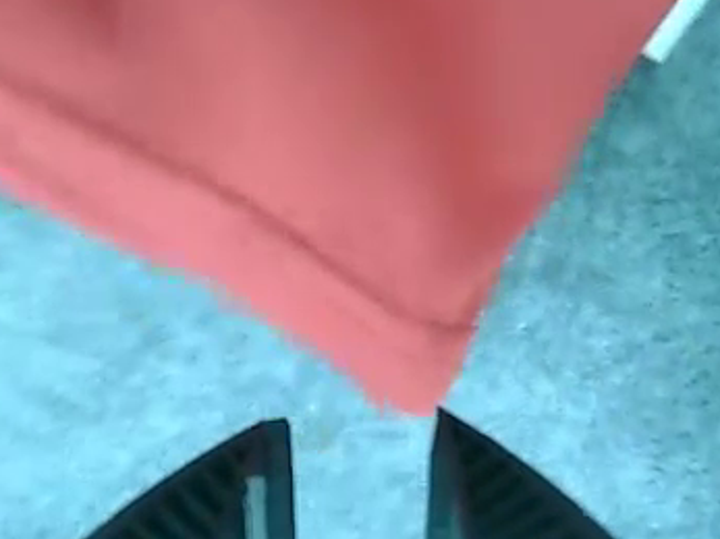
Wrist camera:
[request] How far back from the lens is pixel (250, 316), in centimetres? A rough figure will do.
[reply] approximately 19 cm
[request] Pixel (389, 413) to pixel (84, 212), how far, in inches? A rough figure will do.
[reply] approximately 3 in
